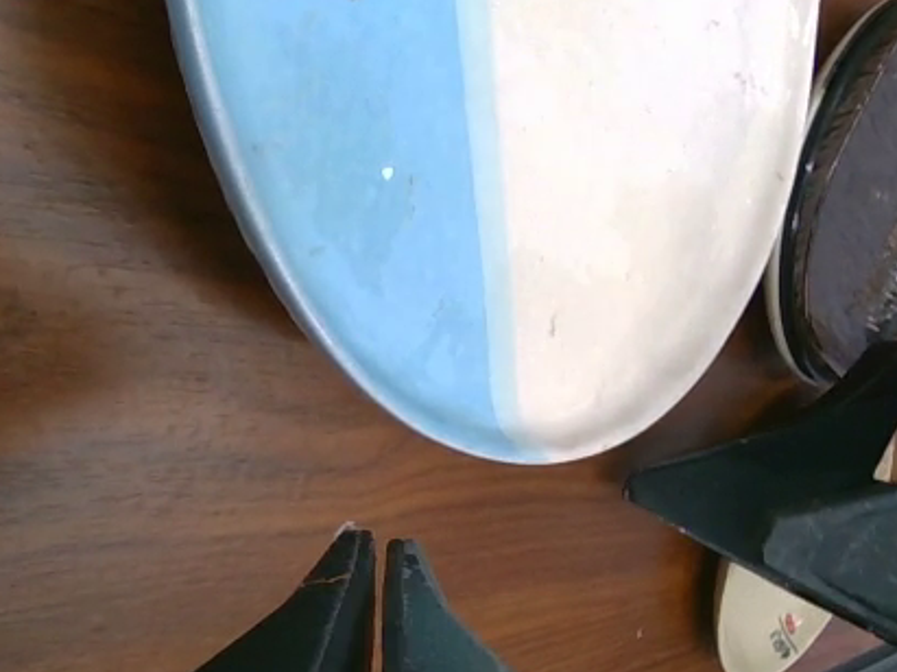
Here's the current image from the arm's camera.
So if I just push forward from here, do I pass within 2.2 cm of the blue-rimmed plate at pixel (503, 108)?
no
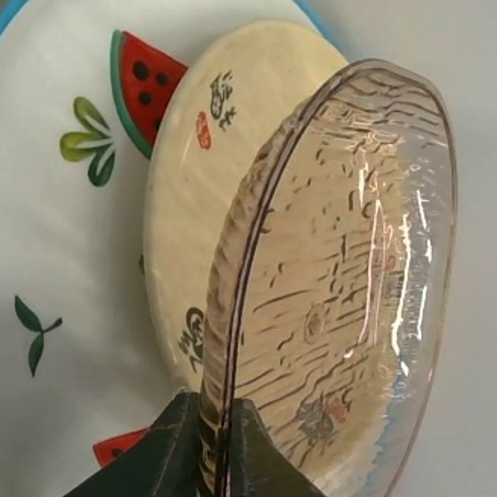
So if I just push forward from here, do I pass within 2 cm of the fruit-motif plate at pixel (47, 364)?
no
